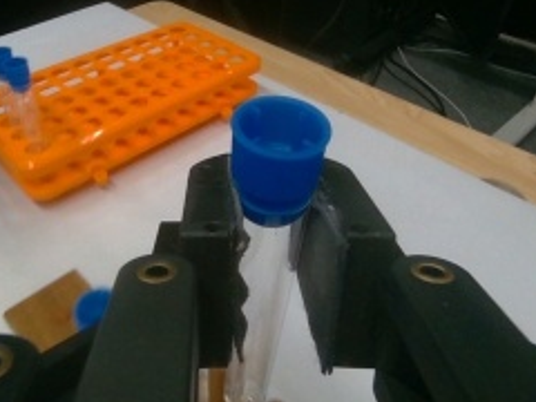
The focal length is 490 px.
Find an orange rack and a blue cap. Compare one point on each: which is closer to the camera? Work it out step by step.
Orange rack: pixel (126, 97), depth ≈ 40.3 cm
Blue cap: pixel (280, 166), depth ≈ 7.1 cm
Compare the depths: 7.1 < 40.3
Answer: blue cap
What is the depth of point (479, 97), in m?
1.683
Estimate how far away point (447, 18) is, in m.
1.894
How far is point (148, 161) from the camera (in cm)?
41.3
